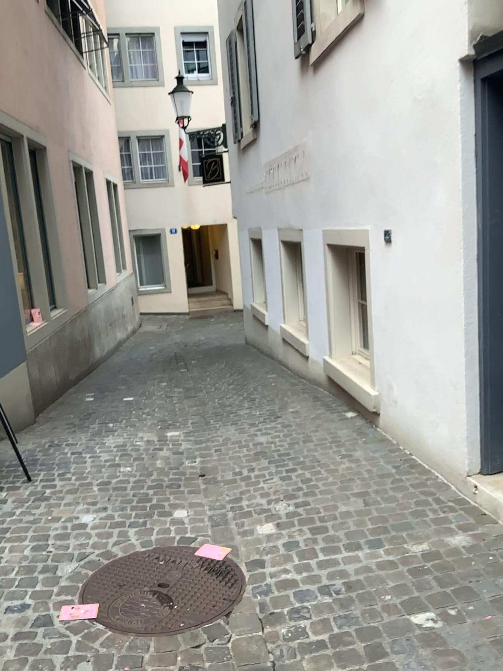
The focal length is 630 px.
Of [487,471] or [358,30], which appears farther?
[358,30]

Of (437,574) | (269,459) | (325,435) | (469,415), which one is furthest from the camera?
(325,435)

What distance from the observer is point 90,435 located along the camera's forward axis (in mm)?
4937

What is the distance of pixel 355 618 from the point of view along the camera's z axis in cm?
241

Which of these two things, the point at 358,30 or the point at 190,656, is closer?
the point at 190,656

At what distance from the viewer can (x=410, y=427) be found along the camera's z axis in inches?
156

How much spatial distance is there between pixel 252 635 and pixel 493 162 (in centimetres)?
234

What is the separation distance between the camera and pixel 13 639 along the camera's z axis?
2384mm

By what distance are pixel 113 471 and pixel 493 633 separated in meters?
2.58

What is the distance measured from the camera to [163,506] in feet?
11.7

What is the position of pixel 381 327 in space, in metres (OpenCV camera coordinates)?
(0.89, -0.06, 4.34)

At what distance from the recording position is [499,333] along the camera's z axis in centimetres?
313

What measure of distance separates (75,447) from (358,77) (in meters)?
3.31

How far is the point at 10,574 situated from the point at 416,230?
2.73 meters

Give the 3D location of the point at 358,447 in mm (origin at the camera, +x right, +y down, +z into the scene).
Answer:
(707, 746, 4205)

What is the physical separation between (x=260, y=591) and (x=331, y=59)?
398 centimetres

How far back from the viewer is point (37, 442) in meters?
4.79

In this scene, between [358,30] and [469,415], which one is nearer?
[469,415]

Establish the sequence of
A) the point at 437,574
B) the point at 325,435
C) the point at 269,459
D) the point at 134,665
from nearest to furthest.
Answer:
the point at 134,665 → the point at 437,574 → the point at 269,459 → the point at 325,435

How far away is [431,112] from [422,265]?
0.82 metres

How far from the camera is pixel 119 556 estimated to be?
9.82ft

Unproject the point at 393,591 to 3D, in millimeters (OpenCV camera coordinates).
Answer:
(568, 1028, 2548)

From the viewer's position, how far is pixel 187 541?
10.3 feet
